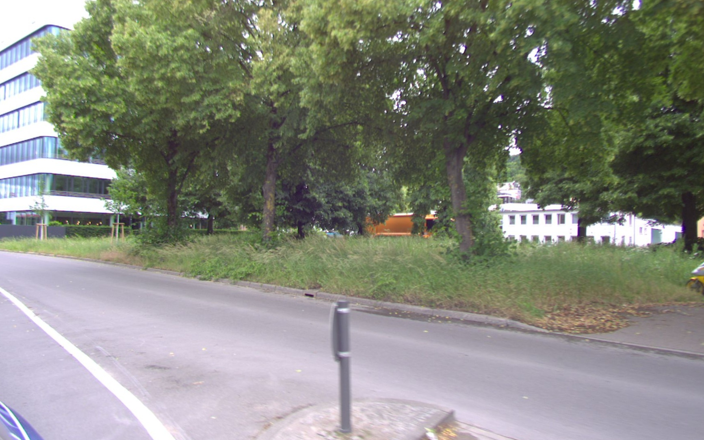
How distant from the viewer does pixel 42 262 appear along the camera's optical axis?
22062mm

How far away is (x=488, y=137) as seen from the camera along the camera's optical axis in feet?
31.7

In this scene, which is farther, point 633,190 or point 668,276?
point 633,190

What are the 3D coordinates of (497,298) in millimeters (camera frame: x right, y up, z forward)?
(2772, -1451, 7818)

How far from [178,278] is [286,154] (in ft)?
19.9

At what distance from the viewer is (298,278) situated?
1152 cm

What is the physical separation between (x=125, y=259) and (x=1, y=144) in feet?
131

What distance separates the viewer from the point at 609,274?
960 centimetres

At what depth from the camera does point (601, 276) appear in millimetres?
9528

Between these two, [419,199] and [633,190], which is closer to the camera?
[633,190]

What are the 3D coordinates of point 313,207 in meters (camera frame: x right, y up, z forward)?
(-2.36, 0.71, 24.74)

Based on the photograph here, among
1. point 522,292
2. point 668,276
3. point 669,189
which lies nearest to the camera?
point 522,292

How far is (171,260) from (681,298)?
55.6ft

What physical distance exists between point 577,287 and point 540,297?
1432 millimetres

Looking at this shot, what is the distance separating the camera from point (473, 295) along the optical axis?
810 centimetres

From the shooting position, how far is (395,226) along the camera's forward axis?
125ft

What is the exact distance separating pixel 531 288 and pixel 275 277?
23.6 feet

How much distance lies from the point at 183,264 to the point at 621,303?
14389mm

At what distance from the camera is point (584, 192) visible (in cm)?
2045

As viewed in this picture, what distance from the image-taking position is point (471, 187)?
1007 cm

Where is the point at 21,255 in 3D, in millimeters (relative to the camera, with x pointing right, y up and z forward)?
(-22508, -2356, 27009)

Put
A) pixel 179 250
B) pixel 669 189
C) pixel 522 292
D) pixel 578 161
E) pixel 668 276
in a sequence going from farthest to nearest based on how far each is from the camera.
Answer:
pixel 179 250
pixel 669 189
pixel 578 161
pixel 668 276
pixel 522 292

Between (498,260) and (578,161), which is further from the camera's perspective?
(578,161)
